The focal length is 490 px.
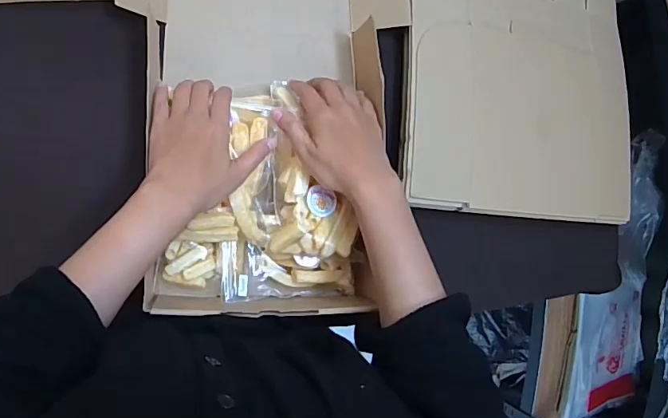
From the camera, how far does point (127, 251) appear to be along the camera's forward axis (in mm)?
328

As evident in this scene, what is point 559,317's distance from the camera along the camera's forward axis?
0.965m

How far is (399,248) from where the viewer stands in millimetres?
394

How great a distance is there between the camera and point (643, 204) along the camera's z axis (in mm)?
967

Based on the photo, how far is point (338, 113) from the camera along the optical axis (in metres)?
0.428

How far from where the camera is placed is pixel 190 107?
40.0 cm

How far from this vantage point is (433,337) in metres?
0.371

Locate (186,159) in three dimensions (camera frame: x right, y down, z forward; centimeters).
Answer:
(-11.4, -3.7, 36.6)

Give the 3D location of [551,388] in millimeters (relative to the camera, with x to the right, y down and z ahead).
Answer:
(498, 408, 970)

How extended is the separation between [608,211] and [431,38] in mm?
331

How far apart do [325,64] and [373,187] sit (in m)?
0.183

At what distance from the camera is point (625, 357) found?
1008 mm

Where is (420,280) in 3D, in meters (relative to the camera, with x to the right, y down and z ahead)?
(0.072, 0.059, 0.396)

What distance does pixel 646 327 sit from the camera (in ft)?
3.358
